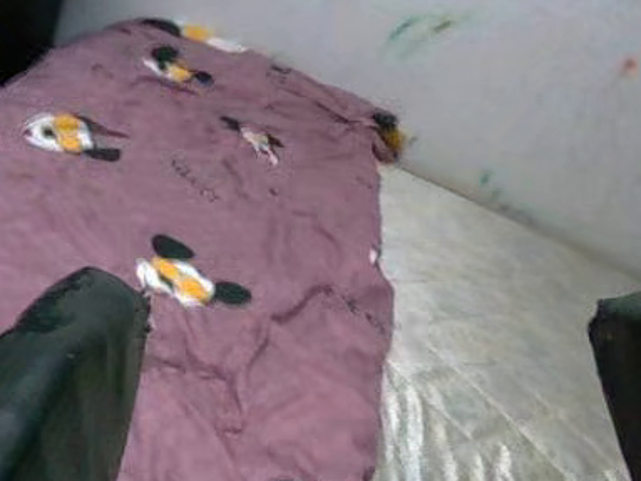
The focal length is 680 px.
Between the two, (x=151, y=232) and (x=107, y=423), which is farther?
(x=151, y=232)

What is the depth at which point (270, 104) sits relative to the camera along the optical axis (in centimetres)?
133.2

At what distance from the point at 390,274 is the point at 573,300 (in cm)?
43.9

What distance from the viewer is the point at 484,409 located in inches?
32.27

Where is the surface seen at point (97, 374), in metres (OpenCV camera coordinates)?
(-0.025, 0.015, 0.077)

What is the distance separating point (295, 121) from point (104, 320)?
127.3 centimetres

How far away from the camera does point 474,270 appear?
1190 mm

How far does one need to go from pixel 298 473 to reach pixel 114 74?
0.835m

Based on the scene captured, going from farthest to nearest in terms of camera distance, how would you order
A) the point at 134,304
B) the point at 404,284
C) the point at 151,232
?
the point at 404,284 > the point at 151,232 > the point at 134,304

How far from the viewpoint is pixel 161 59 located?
4.209 feet

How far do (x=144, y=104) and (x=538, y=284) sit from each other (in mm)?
766

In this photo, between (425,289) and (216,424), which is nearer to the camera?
(216,424)

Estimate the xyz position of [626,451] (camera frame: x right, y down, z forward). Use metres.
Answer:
(0.042, 0.029, 0.093)

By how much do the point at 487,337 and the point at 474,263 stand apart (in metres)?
0.250

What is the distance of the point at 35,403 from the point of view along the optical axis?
0.208 feet

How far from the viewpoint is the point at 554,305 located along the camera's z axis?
121.2 cm

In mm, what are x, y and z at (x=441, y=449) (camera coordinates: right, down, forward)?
(129, 224, 717)

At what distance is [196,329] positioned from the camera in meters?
0.695

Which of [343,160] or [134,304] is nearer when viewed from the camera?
[134,304]

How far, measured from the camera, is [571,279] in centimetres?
137.8

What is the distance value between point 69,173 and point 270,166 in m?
0.358

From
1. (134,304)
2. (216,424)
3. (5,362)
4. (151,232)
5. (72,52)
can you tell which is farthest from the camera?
(72,52)

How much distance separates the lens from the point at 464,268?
3.868ft
